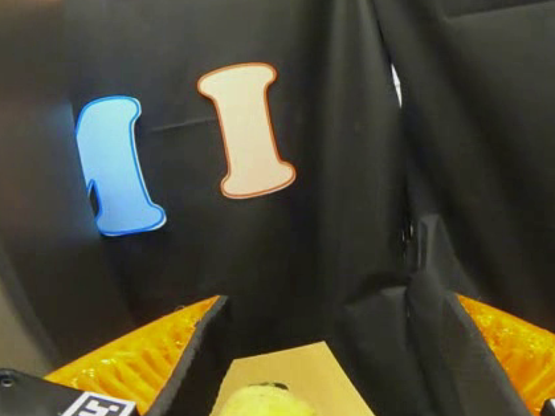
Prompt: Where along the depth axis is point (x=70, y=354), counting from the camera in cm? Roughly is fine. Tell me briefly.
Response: I'd say 38 cm.

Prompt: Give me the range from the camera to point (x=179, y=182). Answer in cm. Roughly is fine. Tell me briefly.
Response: Somewhere near 90 cm.

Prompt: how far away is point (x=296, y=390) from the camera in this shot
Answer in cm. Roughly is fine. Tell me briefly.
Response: Estimated at 79 cm.

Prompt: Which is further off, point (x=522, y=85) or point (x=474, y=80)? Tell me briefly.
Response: Point (x=474, y=80) is the farther one.

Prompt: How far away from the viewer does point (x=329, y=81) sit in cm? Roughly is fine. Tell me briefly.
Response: I'd estimate 93 cm.

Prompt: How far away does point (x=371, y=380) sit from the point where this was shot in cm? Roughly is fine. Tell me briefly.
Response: Roughly 103 cm from the viewpoint.

